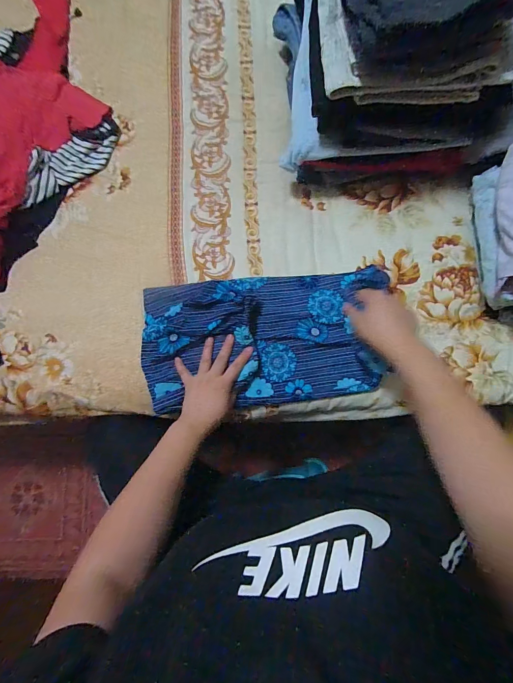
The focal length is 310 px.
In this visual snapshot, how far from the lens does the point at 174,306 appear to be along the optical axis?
1.736ft

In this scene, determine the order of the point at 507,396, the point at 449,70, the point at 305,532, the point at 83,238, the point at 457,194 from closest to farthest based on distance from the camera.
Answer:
the point at 305,532 < the point at 449,70 < the point at 507,396 < the point at 457,194 < the point at 83,238

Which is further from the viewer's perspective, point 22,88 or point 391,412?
point 22,88

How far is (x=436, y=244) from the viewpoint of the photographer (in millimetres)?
534

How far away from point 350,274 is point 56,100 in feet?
2.220

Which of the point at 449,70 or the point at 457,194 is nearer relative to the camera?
the point at 449,70

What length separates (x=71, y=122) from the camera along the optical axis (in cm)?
61.7

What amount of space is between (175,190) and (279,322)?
32.7cm

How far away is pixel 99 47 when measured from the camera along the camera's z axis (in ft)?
2.144

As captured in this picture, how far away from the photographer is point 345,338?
512 mm

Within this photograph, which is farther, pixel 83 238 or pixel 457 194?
pixel 83 238

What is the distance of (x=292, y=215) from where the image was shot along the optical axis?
0.577 metres

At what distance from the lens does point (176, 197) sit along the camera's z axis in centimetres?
58.9

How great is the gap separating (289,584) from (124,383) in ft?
1.383

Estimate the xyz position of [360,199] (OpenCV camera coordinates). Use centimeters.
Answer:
(19.1, -25.9, 56.8)

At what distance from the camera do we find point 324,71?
1.377 ft

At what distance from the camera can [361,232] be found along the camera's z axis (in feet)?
1.819

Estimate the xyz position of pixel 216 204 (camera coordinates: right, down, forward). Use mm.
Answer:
(-74, -256, 580)

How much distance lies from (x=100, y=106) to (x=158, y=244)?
0.338m

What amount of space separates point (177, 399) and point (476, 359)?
48.9 cm

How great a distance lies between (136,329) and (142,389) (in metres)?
0.107

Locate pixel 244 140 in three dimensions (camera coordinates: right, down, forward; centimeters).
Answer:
(-2.3, -38.8, 60.0)

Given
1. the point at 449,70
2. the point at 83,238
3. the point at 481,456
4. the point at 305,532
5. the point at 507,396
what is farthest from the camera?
the point at 83,238
